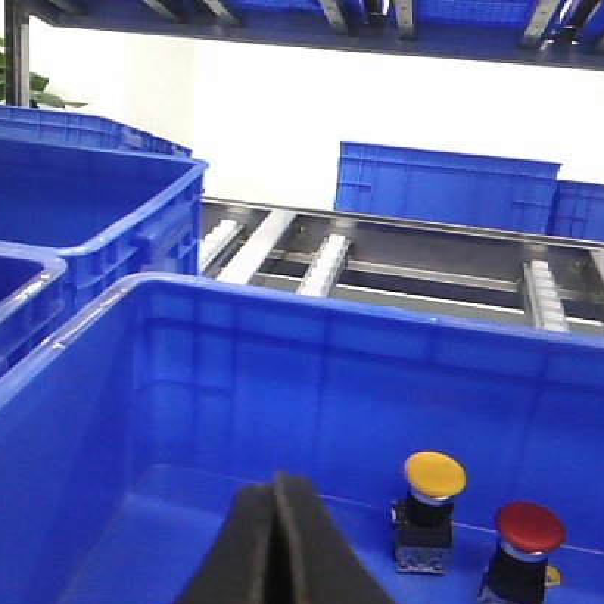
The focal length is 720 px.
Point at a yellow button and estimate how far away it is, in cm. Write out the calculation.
Position in the image: (433, 472)
Endpoints: (405, 474), (464, 474)
Span in the image = 464 − 405 = 59 px
Real span ≈ 3.4 cm
Depth = focal length × real span / span in the image = 720 × 3.4 / 59 = 41.5 cm
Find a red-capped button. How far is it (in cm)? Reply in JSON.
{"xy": [528, 526], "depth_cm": 39.3}
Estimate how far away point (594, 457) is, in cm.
44.4
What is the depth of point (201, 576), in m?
0.086
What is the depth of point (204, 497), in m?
0.503
